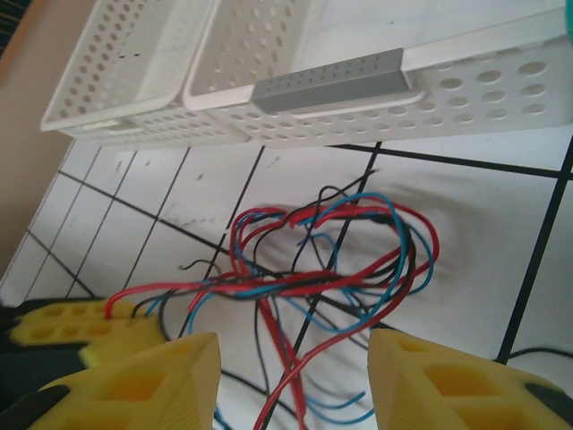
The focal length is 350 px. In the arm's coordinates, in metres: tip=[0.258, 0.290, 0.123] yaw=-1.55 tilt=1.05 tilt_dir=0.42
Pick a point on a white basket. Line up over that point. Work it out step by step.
White basket: pixel (486, 67)
Spot straight below the gripper: (418, 369)
Offset right in the image: about 0.065 m
Offset up in the image: about 0.102 m
Image right, in the arm's axes = (cos(yaw), sin(yaw)) = (cos(-1.55), sin(-1.55)) = (0.021, -1.000)
Image up, in the arm's axes = (-sin(yaw), cos(yaw)) = (1.000, 0.021)
Move = offset right * image right + offset up * image up = 0.065 * (0.021, -1.000) + 0.102 * (1.000, 0.021) = (0.103, -0.063) m
Goal = tip + move = (0.258, 0.290) + (0.103, -0.063) = (0.361, 0.227) m
Length of the move = sqrt(0.103^2 + (-0.063)^2) = 0.121 m
Lined up to begin with (within 0.02 m)? 0.121 >= 0.02, so no
